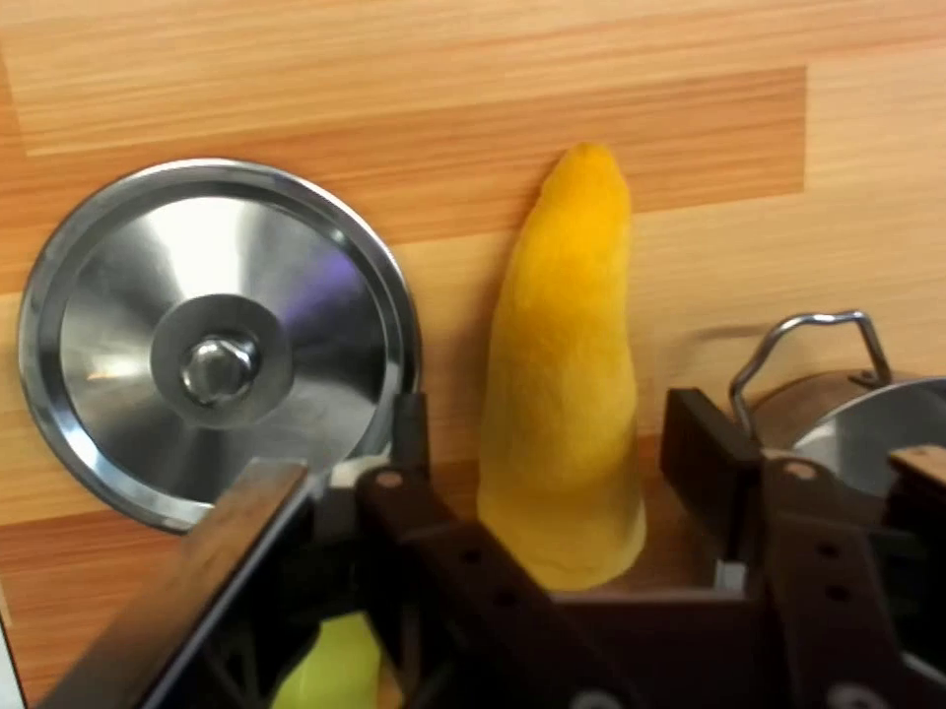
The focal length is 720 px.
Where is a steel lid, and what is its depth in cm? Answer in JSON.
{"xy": [127, 296], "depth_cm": 18.2}
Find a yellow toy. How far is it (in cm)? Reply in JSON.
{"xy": [568, 335], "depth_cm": 16.4}
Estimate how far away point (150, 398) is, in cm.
18.8
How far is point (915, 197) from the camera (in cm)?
19.4
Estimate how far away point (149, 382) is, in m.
0.19
